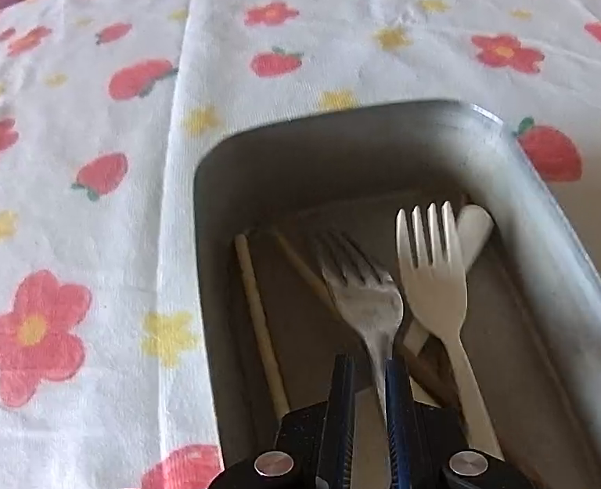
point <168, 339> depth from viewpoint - 193 millimetres.
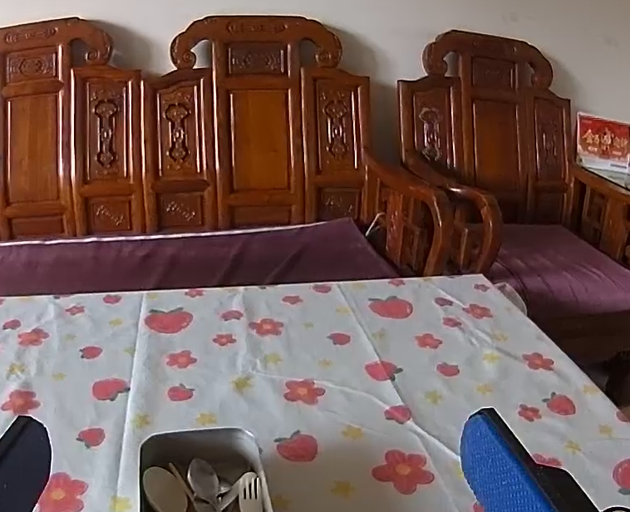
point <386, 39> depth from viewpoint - 1563 millimetres.
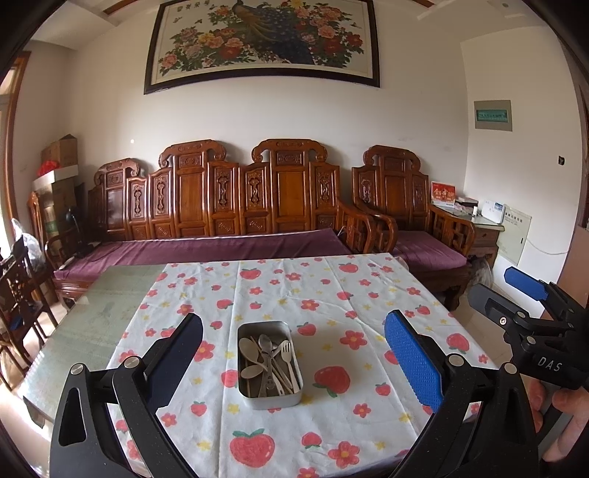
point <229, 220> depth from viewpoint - 1502 millimetres.
